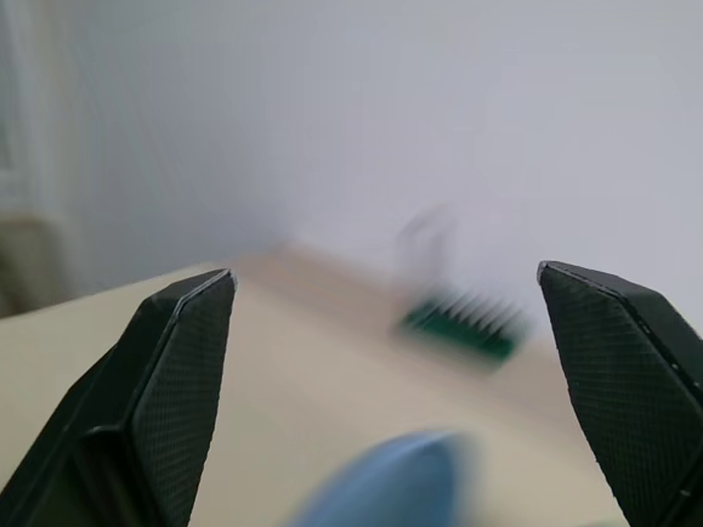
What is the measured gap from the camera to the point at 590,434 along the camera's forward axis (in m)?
0.083

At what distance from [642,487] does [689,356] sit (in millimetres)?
21

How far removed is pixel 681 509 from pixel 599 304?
0.098 feet

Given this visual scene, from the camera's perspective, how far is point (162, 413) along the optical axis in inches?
2.52

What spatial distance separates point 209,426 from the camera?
8.3 centimetres

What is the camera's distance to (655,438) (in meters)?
0.067

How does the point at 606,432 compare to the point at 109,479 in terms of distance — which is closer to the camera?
the point at 109,479

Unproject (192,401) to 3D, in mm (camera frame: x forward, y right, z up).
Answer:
(74, -25, -22)

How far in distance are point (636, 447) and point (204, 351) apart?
6.8cm

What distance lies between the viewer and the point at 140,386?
60 mm

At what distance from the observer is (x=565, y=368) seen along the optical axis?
9.3 cm

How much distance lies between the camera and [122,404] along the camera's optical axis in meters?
0.057

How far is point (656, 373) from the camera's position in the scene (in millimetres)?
66

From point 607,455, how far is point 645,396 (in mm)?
16

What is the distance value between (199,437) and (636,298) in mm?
73

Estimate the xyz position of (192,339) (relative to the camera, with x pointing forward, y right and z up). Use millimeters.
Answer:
(75, -25, -12)

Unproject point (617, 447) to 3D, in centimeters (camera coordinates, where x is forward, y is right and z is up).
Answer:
(7.5, 4.2, -2.9)

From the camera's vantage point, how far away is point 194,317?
0.249 ft
